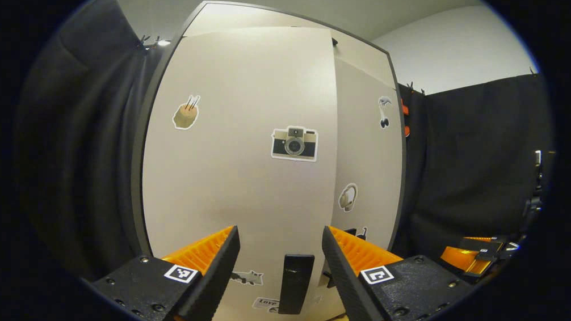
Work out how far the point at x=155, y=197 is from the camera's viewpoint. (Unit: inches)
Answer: The depth is 8.0 in.
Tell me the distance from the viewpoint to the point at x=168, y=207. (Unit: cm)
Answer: 20.4 cm from the camera.
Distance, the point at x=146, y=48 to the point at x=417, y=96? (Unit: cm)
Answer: Close to 144.9 cm.
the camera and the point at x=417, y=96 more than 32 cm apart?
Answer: Yep.
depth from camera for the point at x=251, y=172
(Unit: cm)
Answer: The camera is 21.6 cm from the point at x=251, y=172.
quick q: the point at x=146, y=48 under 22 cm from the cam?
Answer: Nope.
